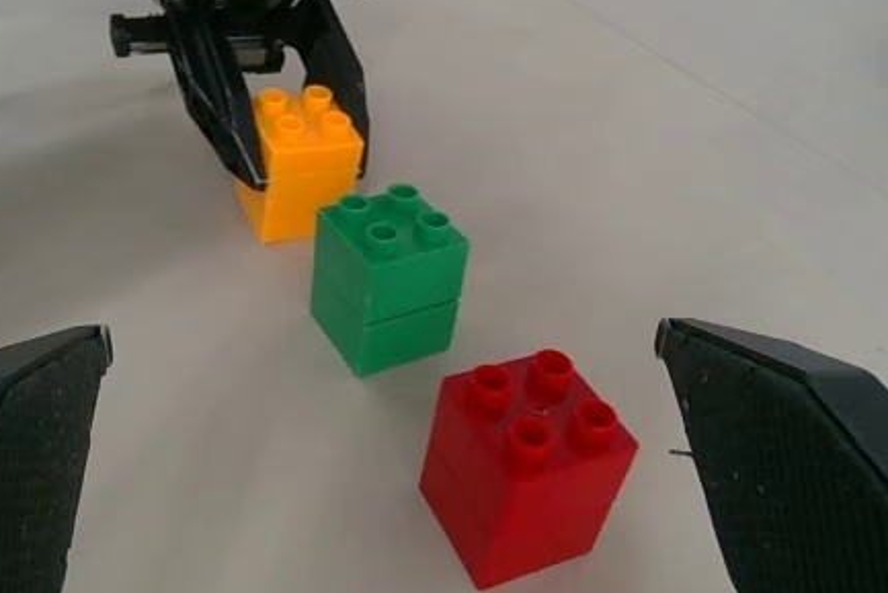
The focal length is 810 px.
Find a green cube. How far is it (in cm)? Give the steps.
Pixel: (392, 255)
Opposite edges: (315, 269), (463, 237)
Size in pixels = sqrt((463 - 315)**2 + (269 - 237)**2) = 151 px
Physical size ~ 4.4 cm
Depth = focal length * physical size / size in pixels = 810 * 4.4 / 151 = 23.6 cm
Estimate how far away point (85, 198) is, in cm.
29.1
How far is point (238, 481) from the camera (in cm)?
20.0
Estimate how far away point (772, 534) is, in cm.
7.9
